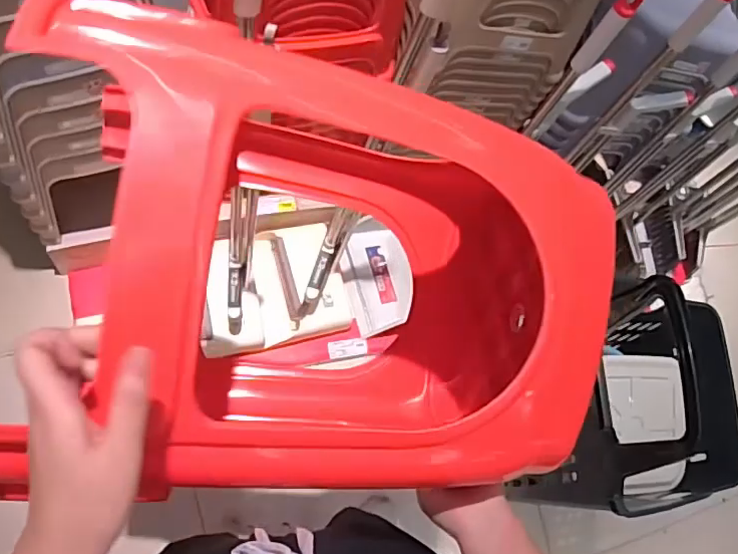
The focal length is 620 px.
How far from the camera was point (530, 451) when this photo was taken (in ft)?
1.520

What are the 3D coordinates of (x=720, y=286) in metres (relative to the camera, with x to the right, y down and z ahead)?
(1.190, -0.020, 1.873)

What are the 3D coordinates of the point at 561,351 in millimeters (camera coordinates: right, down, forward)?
(146, 53, 454)

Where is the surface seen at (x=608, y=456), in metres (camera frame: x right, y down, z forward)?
(0.359, 0.254, 0.846)

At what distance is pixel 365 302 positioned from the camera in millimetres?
1503

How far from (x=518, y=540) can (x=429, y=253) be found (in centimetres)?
34.6

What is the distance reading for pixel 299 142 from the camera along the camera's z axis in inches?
25.29

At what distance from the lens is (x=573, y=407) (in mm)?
458

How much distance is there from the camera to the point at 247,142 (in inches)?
25.59

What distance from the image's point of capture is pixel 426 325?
27.49 inches

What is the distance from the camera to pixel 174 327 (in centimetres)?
33.7

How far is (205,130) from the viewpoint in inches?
13.57

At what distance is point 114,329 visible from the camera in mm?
318
